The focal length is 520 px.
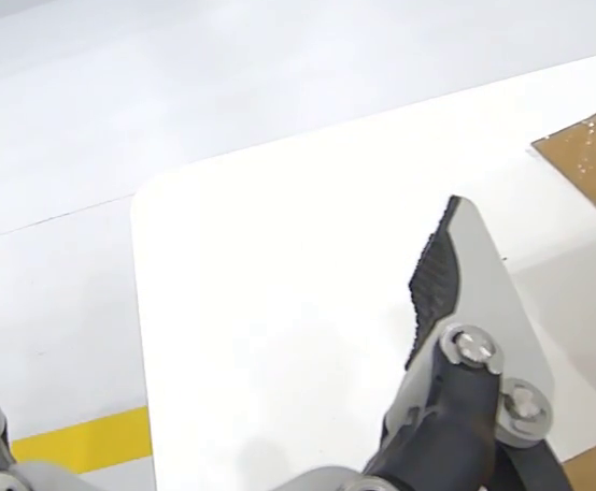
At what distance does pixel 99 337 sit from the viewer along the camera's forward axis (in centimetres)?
118.9

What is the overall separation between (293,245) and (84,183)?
1193mm

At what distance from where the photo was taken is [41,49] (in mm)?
1870

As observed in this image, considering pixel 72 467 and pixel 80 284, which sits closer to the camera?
pixel 72 467

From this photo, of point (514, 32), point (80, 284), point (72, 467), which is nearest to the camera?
point (72, 467)

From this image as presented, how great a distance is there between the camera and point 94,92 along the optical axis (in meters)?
1.679

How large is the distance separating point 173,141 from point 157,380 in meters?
1.238

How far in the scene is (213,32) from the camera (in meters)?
1.819

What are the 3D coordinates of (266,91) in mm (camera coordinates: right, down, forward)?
(-93, -485, 1616)

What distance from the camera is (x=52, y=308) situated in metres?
1.228

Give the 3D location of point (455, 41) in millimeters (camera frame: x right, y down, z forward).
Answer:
(499, -647, 1700)

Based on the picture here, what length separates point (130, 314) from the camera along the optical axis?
48.13 inches

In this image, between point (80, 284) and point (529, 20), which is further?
point (529, 20)

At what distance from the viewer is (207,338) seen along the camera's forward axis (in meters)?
0.406

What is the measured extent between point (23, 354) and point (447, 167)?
108.4 cm

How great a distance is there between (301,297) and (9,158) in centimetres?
147.9

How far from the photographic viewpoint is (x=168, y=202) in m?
0.487

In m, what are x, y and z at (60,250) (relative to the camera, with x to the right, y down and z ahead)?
(-0.637, 0.024, 1.323)

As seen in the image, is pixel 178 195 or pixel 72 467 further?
pixel 72 467

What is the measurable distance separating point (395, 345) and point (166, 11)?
1930mm

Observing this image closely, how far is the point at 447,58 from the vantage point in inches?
65.21

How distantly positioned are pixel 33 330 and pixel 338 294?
40.92 inches

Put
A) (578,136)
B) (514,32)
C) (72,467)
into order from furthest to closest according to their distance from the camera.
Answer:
1. (514,32)
2. (72,467)
3. (578,136)
